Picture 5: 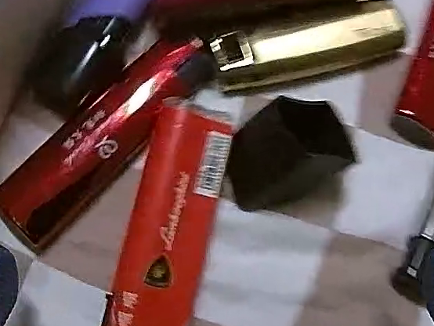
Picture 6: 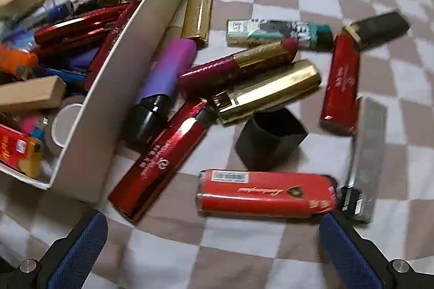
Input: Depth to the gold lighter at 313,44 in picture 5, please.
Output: 16.1 cm
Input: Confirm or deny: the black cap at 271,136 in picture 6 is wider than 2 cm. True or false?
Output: True
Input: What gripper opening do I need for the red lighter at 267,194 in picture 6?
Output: 2.3 cm
